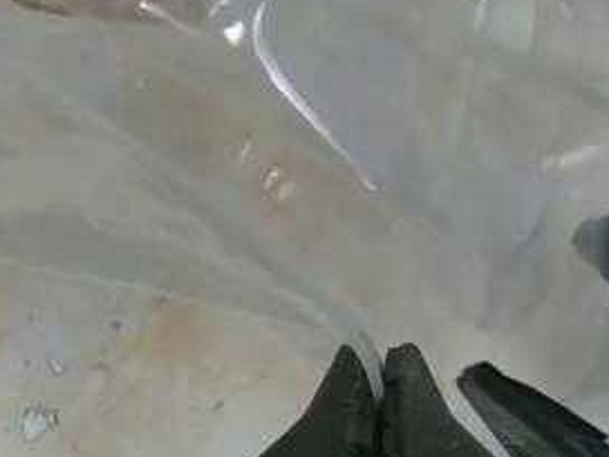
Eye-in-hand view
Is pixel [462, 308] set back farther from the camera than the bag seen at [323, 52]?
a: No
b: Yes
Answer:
b
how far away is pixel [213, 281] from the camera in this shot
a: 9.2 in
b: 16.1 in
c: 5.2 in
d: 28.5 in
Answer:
a
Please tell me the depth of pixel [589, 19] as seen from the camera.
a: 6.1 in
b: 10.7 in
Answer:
b
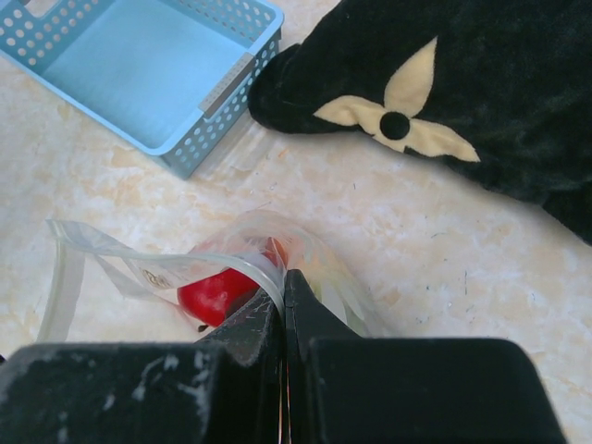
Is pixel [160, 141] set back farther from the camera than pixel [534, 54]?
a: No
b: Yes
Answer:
b
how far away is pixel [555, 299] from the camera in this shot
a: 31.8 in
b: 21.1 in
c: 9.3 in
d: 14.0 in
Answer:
d
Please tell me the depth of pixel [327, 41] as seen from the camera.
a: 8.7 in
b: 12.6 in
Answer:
b
